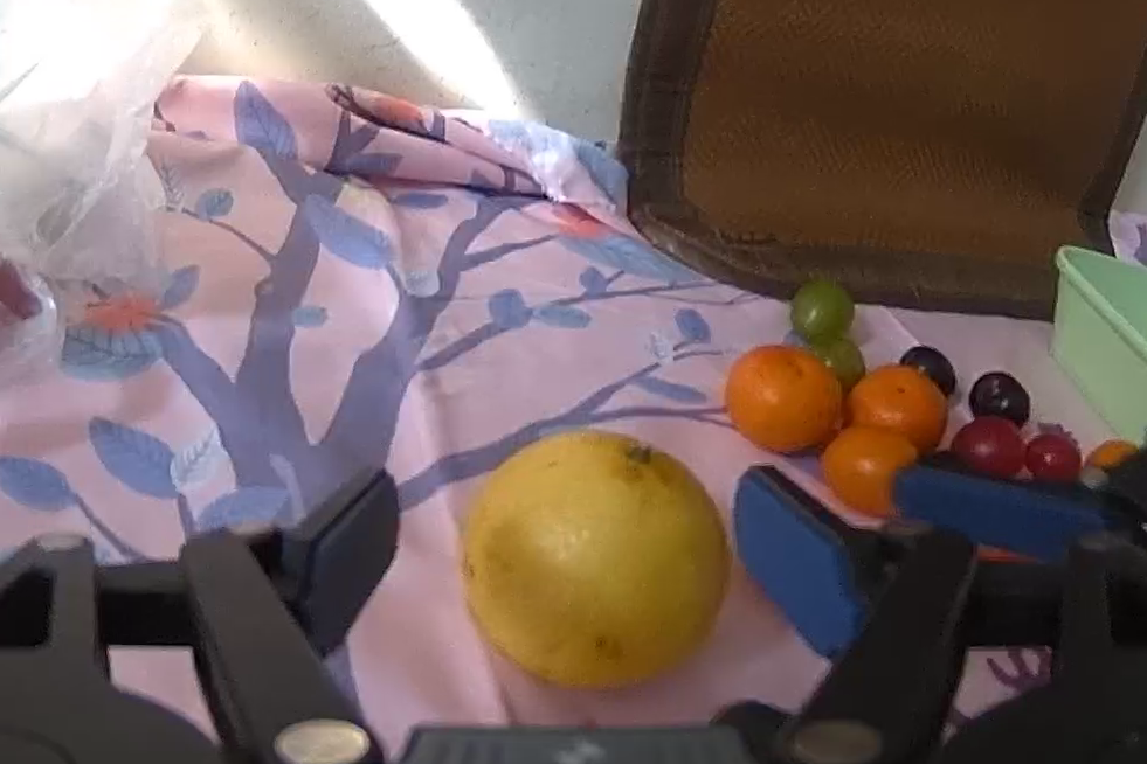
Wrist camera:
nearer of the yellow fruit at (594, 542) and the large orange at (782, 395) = the yellow fruit
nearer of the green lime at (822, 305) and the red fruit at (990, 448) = the red fruit
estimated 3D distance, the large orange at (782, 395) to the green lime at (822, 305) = 94 millimeters
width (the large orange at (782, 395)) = 42 millimeters
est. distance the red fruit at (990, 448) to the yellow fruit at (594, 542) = 200 millimeters
